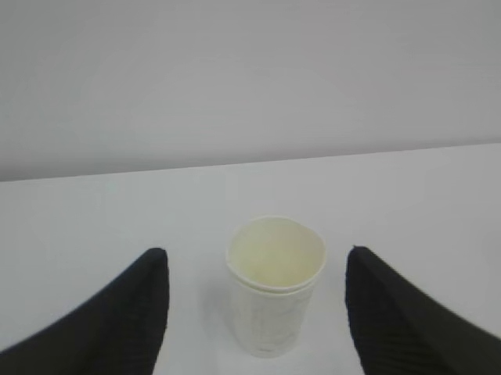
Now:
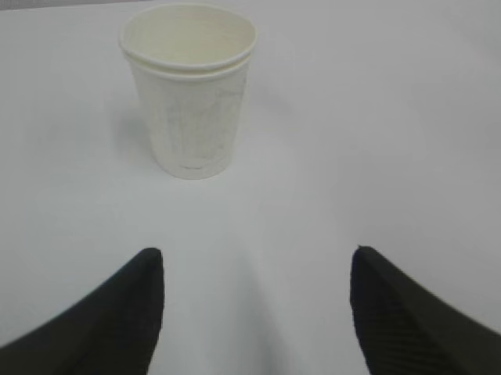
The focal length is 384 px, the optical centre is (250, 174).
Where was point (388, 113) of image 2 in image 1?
[440, 296]
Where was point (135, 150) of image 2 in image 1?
[219, 323]
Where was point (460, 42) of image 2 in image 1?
out of view
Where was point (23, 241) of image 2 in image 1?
out of view
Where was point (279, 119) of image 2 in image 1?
[340, 297]
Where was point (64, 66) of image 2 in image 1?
[165, 235]
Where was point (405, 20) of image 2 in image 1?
[454, 190]
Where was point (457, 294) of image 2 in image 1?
out of view
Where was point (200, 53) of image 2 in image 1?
[277, 251]
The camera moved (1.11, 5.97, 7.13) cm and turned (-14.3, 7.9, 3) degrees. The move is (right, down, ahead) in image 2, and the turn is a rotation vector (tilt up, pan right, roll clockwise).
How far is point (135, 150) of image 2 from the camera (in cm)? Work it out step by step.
Match in image 1: (219, 323)
Lens distortion: small
Corrected for the turn = (219, 323) rotated by (14.3, -7.9, -3) degrees = (173, 225)
Shift in y = 225 − 150 = 75 px
Pixels from centre = 225 − 174 = 51 px
Depth = (focal length × move down − pixels from centre × move ahead) ÷ shift = (384 × 5.97 − 51 × 7.13) ÷ 75 = (2292.48 − 363.63) ÷ 75 = 1928.85 ÷ 75 = 25.7 cm
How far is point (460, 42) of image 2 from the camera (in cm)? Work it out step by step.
Match in image 1: out of view, so can't triangulate
Depth ≈ 42.8 cm
